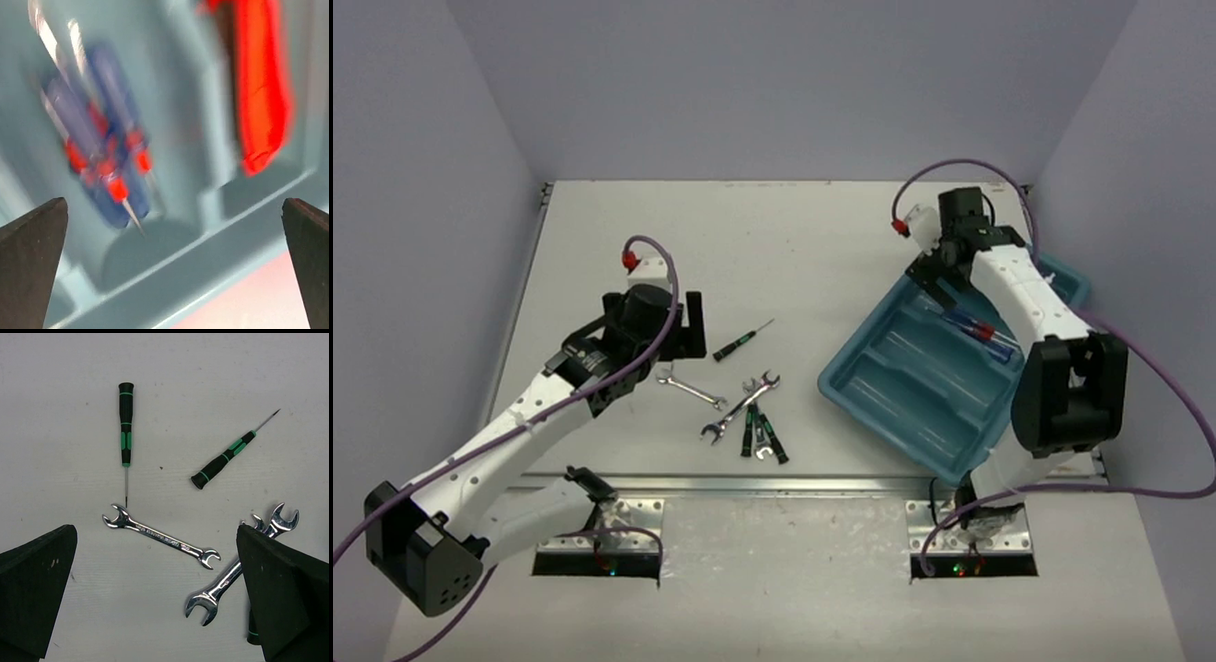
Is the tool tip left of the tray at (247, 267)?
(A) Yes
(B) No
A
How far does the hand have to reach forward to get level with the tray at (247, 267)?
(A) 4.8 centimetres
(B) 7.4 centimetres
A
